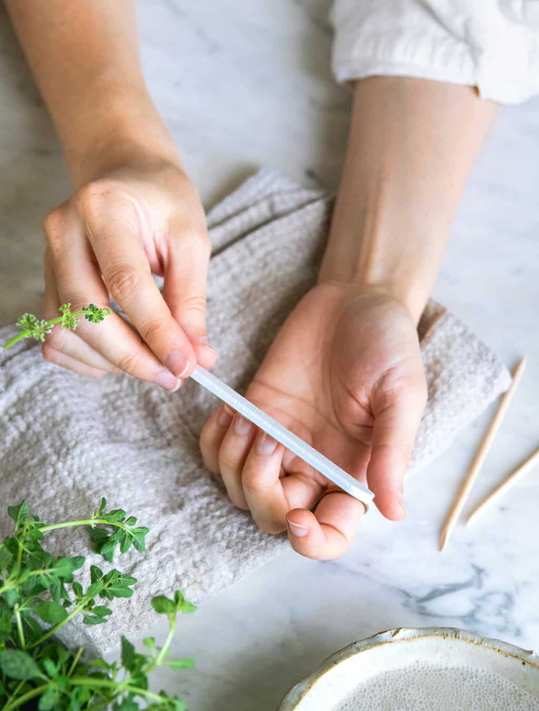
Quick question, how long is the pointed wooden stick @ (478, 460)? (Unit: mm) Digits only.
116
Depth estimate for the pointed wooden stick @ (478, 460), please. (Unit: mm) Digits only.
603
How far away from the viewer does the nail file @ (283, 435) sit? (Unit: mm) Digits only.
525
